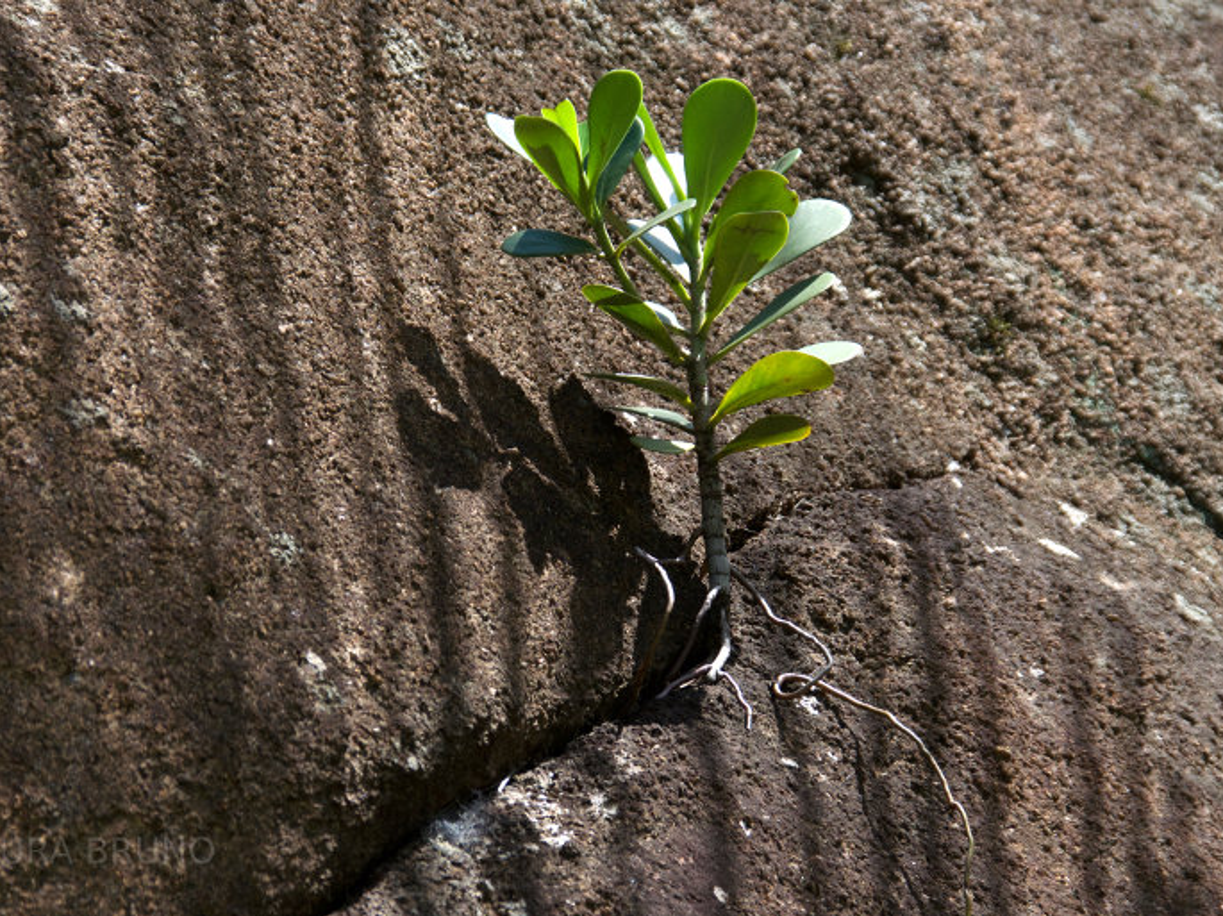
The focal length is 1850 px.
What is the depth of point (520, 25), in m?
0.897
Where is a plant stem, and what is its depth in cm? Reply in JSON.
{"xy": [709, 484], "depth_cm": 79.9}
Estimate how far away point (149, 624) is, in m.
0.682
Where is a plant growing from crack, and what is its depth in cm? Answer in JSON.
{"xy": [700, 284], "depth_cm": 78.5}
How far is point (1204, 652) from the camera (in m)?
0.897
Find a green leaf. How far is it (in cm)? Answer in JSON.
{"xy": [716, 136], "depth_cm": 75.1}
